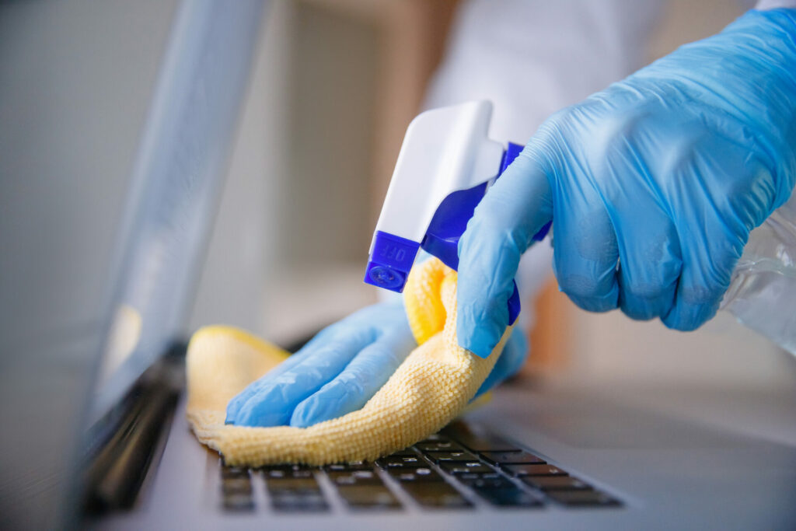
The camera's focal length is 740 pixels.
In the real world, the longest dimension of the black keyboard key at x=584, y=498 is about 0.018m.
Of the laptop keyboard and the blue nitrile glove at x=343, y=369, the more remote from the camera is the blue nitrile glove.
